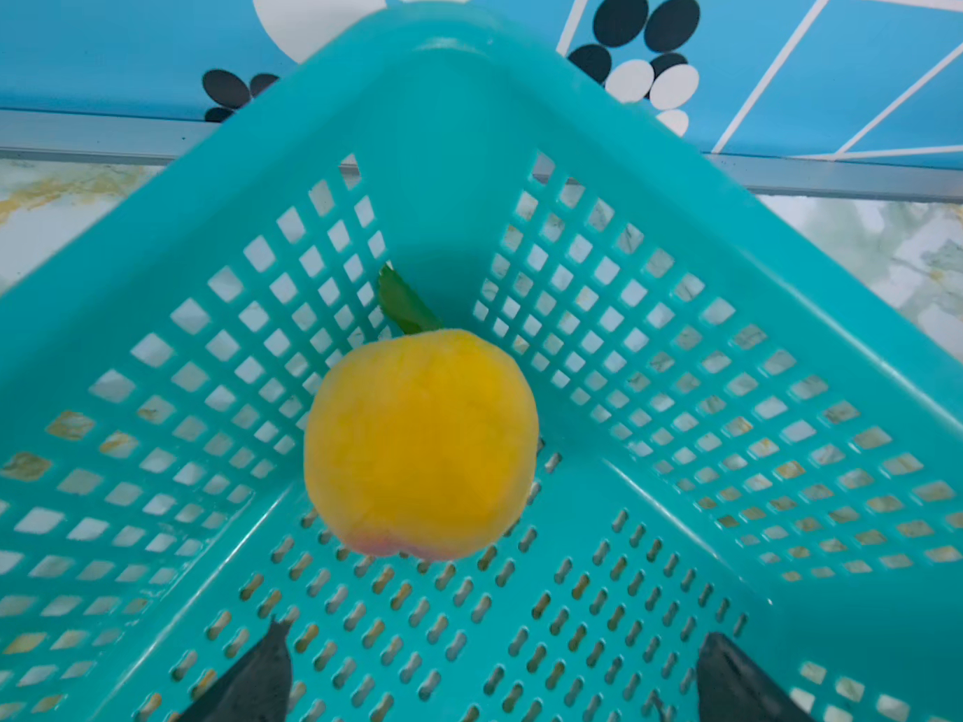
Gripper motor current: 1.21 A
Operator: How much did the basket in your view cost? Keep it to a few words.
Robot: Can't tell from the photo.
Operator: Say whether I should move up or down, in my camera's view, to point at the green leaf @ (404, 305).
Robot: up
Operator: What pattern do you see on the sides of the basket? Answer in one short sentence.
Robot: The sides have a grid of small four-sided holes.
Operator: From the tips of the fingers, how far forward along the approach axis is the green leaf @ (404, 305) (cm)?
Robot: 11.5
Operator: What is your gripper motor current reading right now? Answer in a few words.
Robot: 1.21 A
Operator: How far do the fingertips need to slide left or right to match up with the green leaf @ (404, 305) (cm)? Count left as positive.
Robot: 3.1
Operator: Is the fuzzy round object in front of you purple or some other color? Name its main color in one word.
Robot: Yellow
